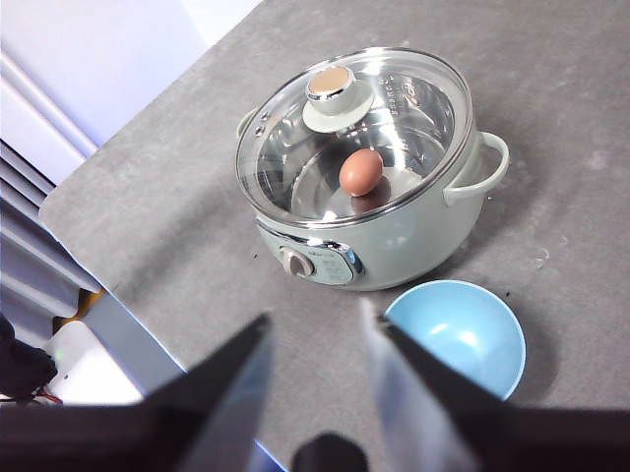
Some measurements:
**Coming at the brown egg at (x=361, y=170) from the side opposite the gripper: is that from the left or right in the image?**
right

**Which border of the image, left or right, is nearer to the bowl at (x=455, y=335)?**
right

